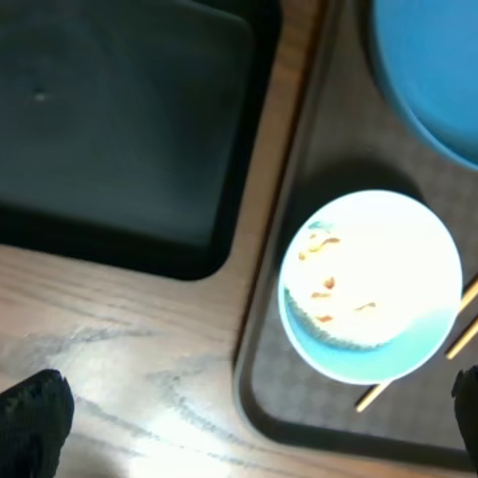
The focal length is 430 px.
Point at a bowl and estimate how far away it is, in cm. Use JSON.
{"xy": [384, 211], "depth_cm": 28.1}
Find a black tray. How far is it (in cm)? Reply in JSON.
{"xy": [45, 120], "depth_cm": 26.9}
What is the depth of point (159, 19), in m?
0.278
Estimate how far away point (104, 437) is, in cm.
28.9
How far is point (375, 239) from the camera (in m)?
0.297
